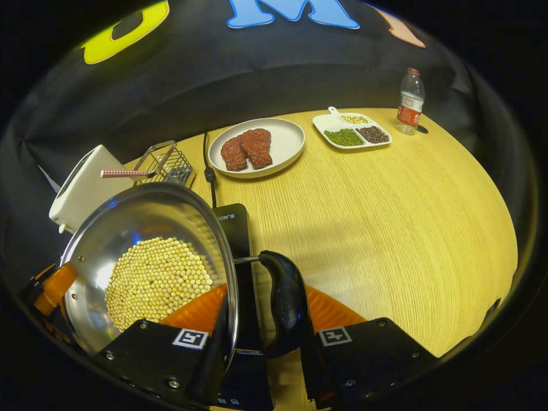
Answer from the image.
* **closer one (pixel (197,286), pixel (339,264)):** pixel (197,286)
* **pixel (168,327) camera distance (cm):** 6
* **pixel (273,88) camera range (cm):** 39
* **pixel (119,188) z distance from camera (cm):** 30
